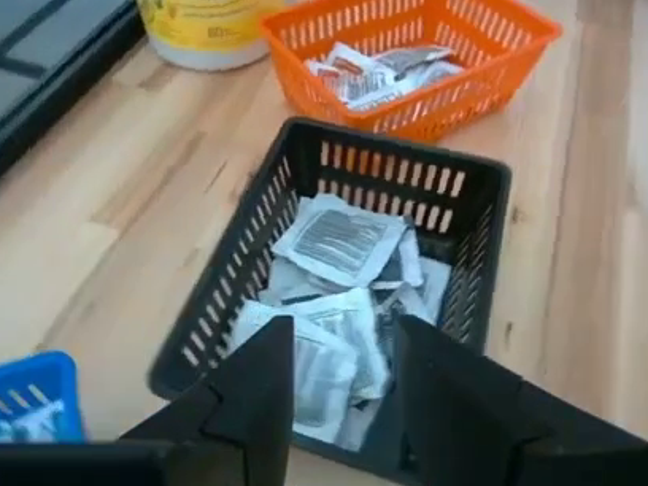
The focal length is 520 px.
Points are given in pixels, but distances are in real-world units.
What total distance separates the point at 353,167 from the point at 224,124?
11.9 cm

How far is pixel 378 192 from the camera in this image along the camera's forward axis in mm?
282

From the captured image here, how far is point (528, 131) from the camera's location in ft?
1.15

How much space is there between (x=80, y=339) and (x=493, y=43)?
1.040 ft

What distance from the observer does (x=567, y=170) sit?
1.073 ft

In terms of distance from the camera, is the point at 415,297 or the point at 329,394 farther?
the point at 415,297

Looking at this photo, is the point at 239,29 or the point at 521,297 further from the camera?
the point at 239,29

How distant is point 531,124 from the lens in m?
0.35

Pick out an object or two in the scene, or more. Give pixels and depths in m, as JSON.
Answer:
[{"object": "orange basket", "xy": [416, 42], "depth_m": 0.399}, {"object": "white bottle", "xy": [205, 11], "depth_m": 0.344}, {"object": "black basket", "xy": [329, 286], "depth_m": 0.251}]

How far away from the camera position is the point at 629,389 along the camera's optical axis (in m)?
0.24

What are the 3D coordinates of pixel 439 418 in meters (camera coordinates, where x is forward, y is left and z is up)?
(0.081, -0.018, -0.028)

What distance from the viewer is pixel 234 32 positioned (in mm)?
361

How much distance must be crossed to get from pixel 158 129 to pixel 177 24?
0.07 m

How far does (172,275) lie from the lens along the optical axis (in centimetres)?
27.7

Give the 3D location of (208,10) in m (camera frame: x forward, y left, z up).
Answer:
(0.344, 0.078, 0.157)

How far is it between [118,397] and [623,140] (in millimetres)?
342

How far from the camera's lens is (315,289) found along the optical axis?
25.1cm

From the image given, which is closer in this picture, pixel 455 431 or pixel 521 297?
pixel 455 431
